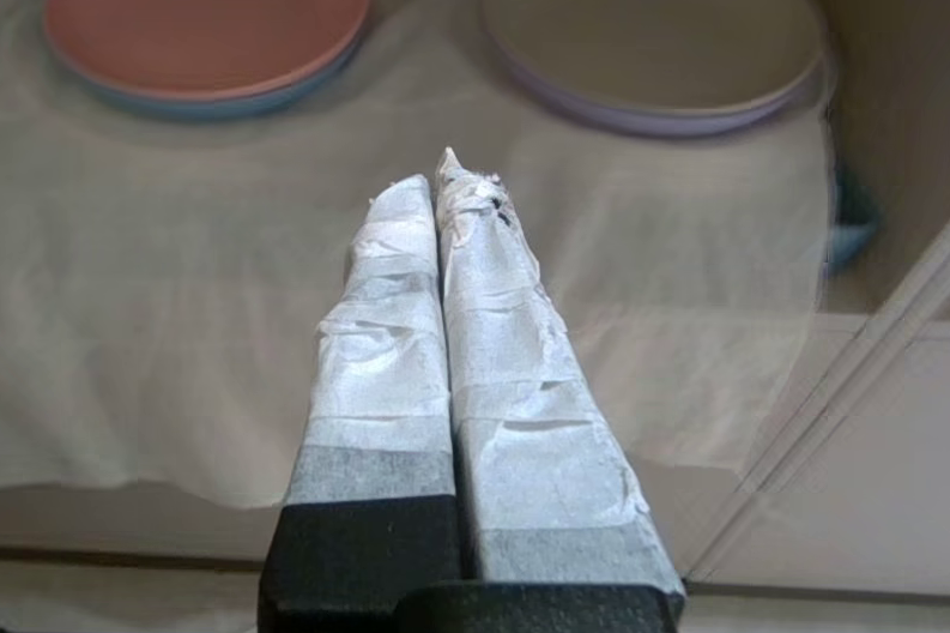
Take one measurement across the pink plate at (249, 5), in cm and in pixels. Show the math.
Real span ≈ 19.2 cm
Endpoints: (46, 5), (368, 5)
Span in pixels = 368 − 46 = 322 px
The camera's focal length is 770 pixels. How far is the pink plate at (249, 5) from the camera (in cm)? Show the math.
Distance from the camera = focal length × real span / span in pixels = 770 × 19.2 / 322 = 45.9 cm
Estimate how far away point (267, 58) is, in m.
0.456
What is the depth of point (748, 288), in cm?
43.4
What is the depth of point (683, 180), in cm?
41.1
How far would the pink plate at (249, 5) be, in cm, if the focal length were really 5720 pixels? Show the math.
Distance from the camera = focal length × real span / span in pixels = 5720 × 19.2 / 322 = 341.1 cm
